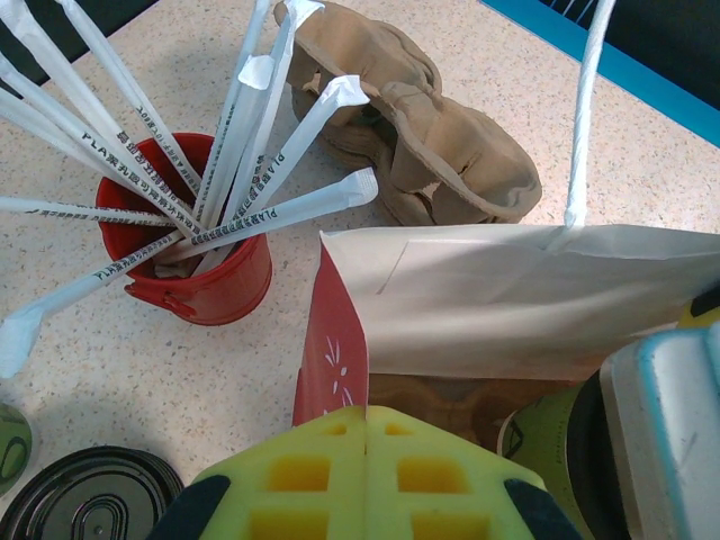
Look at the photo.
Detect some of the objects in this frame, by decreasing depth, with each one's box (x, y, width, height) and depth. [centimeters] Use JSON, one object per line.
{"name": "red bucket", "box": [97, 133, 175, 192], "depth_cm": 28.1}
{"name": "brown cardboard cup carrier", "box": [288, 2, 254, 224], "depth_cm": 25.9}
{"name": "black plastic lid", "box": [0, 447, 182, 93], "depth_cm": 25.7}
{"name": "paper-wrapped straw", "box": [56, 0, 144, 195], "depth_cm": 21.2}
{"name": "paper-wrapped straw", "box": [198, 55, 76, 172], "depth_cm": 20.9}
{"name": "paper-wrapped straw", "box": [159, 168, 219, 96], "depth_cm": 19.3}
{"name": "paper-wrapped straw", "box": [0, 196, 172, 31], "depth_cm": 18.6}
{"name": "green paper cup", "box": [497, 374, 133, 166], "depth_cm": 17.1}
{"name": "paper-wrapped straw", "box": [0, 231, 182, 147], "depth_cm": 15.5}
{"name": "black plastic lid", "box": [567, 371, 63, 169], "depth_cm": 15.2}

